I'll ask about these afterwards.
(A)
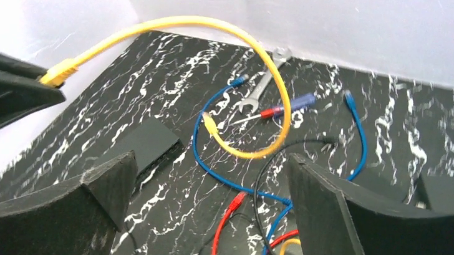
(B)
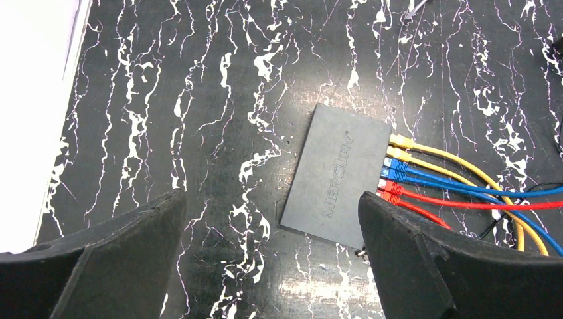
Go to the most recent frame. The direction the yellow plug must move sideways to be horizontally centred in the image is left.
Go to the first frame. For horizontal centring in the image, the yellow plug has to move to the right.
